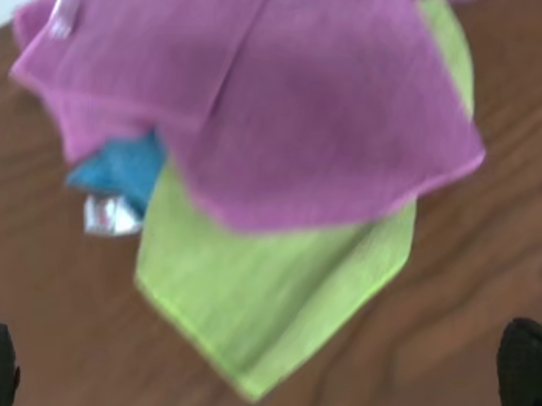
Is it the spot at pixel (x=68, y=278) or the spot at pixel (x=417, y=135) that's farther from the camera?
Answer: It's the spot at pixel (x=68, y=278).
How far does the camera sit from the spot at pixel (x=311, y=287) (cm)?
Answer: I'd say 27.4 centimeters.
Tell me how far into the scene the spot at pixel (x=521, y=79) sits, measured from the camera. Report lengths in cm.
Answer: 31.8 centimeters from the camera.
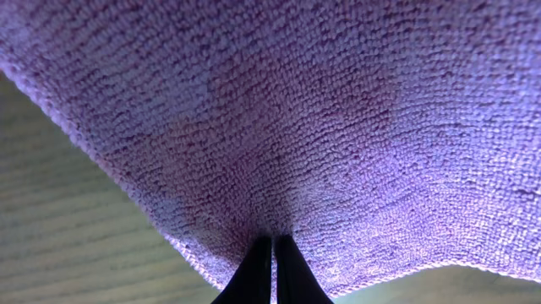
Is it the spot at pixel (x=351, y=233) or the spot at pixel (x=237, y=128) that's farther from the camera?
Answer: It's the spot at pixel (x=351, y=233).
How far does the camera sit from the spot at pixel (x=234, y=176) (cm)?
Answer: I'd say 7.5 centimeters.
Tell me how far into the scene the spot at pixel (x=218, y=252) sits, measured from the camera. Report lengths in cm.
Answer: 8.6 centimeters from the camera.
